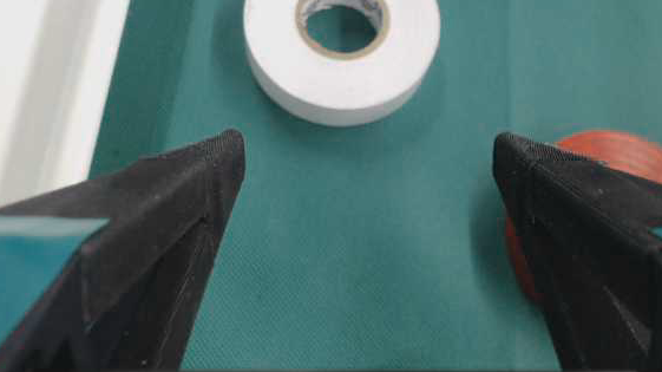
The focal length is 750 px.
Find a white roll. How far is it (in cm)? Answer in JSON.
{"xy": [332, 87], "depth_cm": 27.3}
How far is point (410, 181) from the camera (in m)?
0.284
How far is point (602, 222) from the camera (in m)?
0.108
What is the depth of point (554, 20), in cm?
31.7
